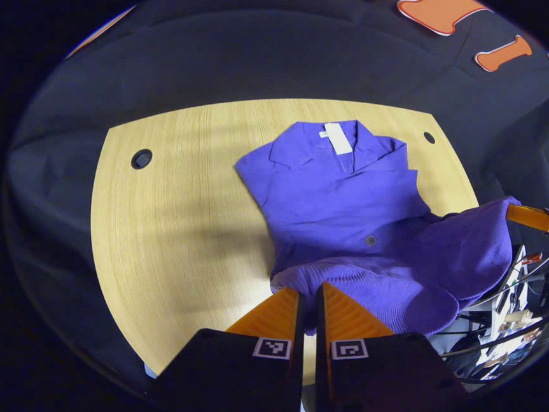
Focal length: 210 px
pixel of the light wooden table: [175, 226]
range to point [301, 61]: 0.325 meters
purple button-up garment (x, y): [347, 207]
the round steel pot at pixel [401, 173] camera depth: no round steel pot in this image
camera-to-point [446, 165] distance: 0.492 meters
